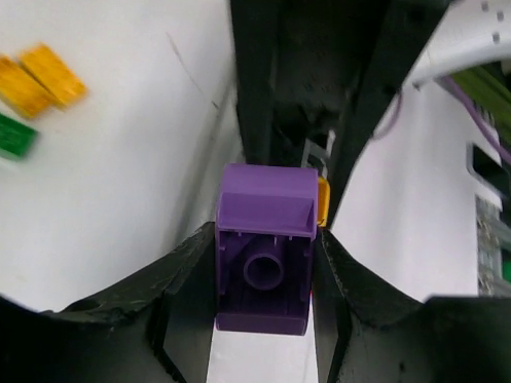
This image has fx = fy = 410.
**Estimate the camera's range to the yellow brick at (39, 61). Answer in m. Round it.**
Roughly 0.40 m.

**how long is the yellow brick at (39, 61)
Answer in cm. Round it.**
Roughly 6 cm.

